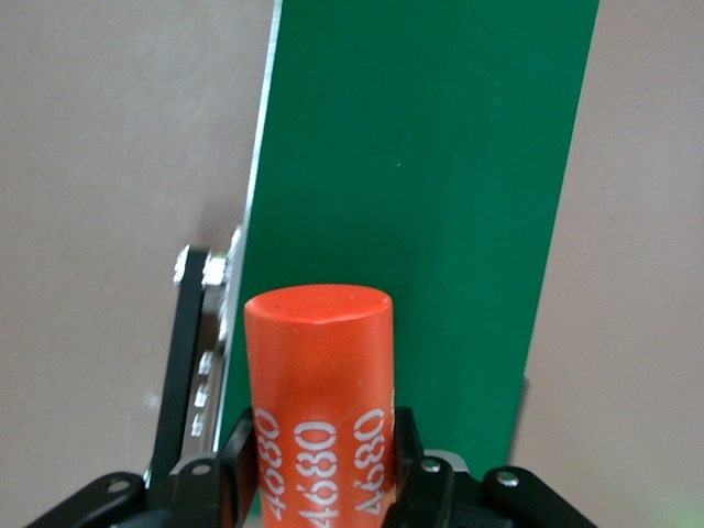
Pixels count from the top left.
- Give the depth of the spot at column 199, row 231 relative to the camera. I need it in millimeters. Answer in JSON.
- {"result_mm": 238}
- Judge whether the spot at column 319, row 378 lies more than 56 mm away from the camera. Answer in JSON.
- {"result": true}
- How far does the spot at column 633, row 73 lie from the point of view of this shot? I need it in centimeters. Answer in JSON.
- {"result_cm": 30.2}
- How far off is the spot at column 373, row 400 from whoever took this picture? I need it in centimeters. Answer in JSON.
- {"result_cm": 12.5}
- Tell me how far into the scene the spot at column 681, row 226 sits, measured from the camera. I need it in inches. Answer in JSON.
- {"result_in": 13.0}
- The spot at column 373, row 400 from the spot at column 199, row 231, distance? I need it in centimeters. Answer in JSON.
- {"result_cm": 15.8}
